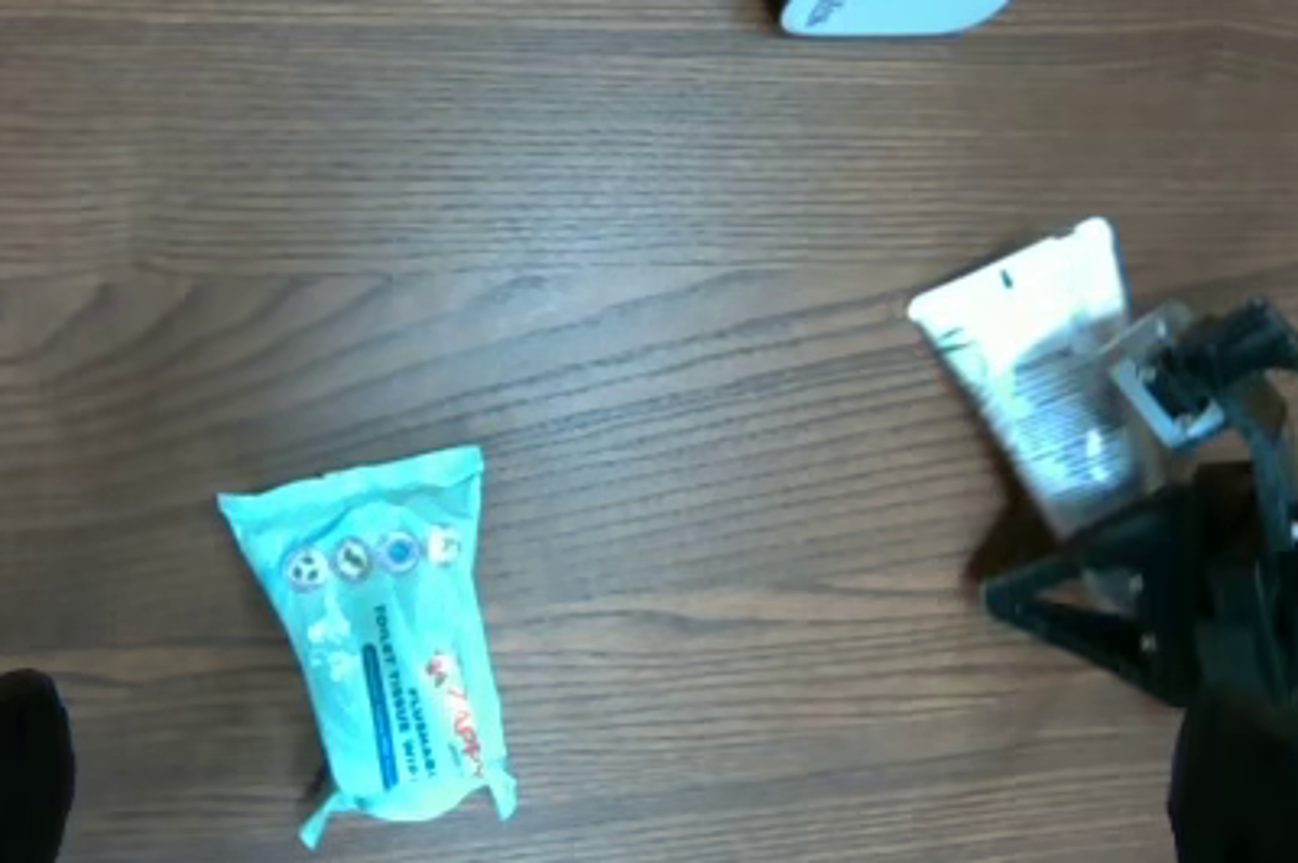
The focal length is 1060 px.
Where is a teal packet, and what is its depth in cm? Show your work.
Location: (358, 536)
Endpoints: (349, 473), (421, 819)
Size in pixels = √((421 - 349)² + (819 - 473)²) = 353 px
Real size ≈ 11.7 cm
Depth = focal length × real size / size in pixels = 1060 × 11.7 / 353 = 35.1 cm
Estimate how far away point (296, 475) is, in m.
0.366
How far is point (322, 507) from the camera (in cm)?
35.5
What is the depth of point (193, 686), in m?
0.356
